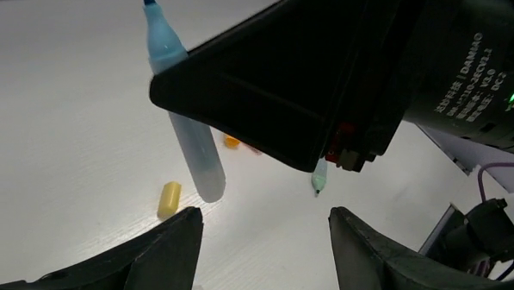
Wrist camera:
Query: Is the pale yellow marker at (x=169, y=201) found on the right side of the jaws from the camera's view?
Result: No
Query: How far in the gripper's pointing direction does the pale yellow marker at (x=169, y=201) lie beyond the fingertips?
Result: 15.1 centimetres
